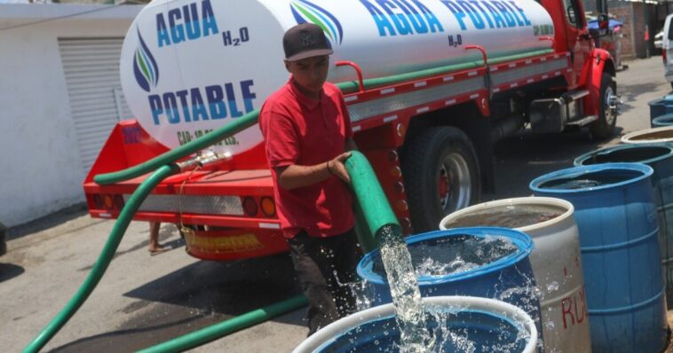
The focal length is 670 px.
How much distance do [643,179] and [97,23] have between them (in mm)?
10514

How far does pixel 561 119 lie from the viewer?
8.63m

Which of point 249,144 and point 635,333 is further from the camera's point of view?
point 249,144

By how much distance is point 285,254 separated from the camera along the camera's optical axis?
250 inches

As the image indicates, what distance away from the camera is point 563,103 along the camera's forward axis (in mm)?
8664

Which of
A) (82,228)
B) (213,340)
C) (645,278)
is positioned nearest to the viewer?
(645,278)

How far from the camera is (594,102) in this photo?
9.72m

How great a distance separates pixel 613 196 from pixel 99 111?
401 inches

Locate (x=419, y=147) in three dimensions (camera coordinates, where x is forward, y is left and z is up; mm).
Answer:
(5535, -689, 239)

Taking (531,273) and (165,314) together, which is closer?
(531,273)

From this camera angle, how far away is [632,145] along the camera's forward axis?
4.12 metres

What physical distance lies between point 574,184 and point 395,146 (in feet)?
6.05

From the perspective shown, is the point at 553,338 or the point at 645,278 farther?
the point at 645,278

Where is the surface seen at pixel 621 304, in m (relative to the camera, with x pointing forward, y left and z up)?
(3.32, -1.42, -0.64)

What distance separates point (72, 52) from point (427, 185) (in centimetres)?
821

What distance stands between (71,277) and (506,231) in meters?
5.87

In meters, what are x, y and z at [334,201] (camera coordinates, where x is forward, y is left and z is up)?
(3.28, 0.01, -0.12)

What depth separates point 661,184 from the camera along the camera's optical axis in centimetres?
377

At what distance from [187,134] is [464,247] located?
334 cm

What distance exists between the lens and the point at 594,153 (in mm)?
4047

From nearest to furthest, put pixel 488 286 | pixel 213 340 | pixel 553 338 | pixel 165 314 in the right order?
pixel 488 286
pixel 553 338
pixel 213 340
pixel 165 314

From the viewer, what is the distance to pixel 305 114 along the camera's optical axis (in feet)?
10.4

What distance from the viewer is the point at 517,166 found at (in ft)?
30.5
